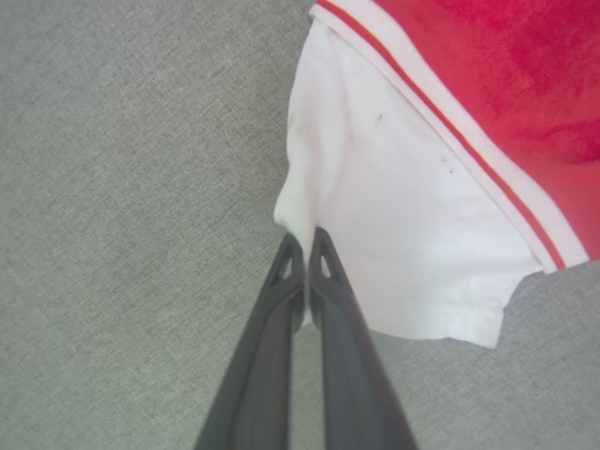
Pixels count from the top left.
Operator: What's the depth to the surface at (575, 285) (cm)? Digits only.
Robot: 13
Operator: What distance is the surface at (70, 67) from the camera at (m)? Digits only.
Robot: 0.15
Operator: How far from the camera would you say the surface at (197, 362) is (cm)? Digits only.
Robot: 16
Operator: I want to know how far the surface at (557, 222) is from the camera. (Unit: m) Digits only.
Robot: 0.13
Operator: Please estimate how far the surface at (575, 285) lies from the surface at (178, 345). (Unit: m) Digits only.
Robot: 0.20
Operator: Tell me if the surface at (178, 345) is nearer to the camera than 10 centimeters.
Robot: no
